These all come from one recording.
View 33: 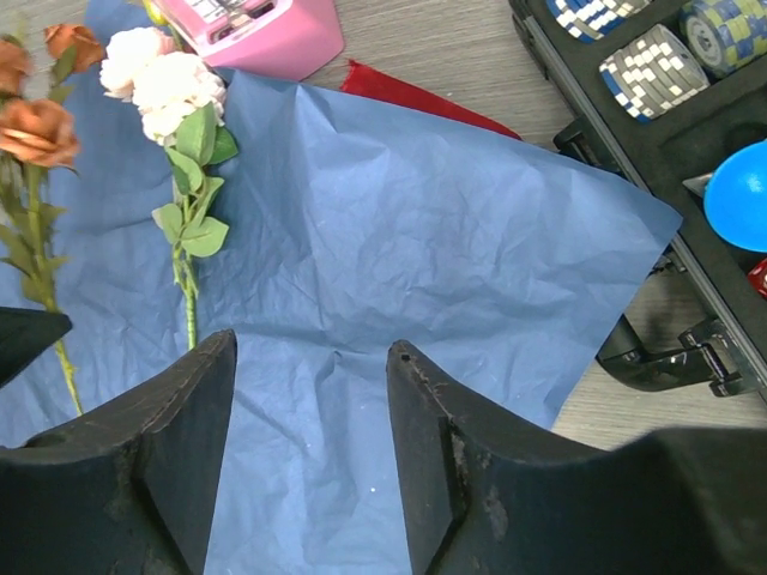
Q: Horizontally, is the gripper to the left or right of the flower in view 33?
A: Right.
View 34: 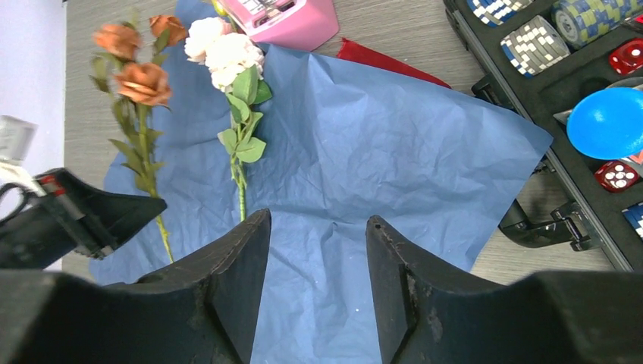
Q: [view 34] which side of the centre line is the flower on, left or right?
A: Left.
